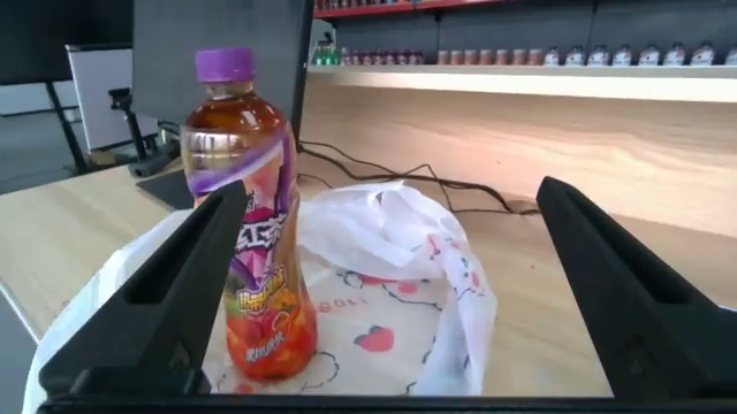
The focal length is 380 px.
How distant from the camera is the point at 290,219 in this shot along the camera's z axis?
233 mm

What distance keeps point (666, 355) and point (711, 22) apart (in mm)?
2033

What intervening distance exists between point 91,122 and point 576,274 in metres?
1.232

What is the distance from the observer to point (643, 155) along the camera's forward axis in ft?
1.426

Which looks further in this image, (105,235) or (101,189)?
(101,189)

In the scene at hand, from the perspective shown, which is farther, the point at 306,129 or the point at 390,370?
the point at 306,129

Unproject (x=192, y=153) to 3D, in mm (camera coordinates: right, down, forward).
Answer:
(-91, -28, 199)

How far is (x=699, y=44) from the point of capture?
59.58 inches

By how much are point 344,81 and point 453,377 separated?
42.0 centimetres

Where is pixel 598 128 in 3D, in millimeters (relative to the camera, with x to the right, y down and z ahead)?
(278, -94, 453)

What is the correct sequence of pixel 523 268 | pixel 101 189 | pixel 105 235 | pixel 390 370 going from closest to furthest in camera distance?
1. pixel 390 370
2. pixel 523 268
3. pixel 105 235
4. pixel 101 189

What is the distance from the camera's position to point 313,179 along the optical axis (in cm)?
62.9

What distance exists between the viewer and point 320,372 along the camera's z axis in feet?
0.892

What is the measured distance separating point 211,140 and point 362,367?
0.614 ft

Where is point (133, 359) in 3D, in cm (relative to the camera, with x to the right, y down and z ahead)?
(-3.9, 2.6, 6.3)

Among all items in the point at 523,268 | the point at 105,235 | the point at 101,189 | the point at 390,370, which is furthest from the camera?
the point at 101,189

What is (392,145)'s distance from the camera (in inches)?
25.43

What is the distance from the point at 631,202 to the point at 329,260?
37.3 centimetres

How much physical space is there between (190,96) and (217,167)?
0.426 metres

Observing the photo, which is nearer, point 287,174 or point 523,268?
point 287,174

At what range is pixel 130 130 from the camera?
1069mm

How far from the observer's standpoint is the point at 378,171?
25.53 inches

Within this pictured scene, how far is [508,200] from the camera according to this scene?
0.533 m
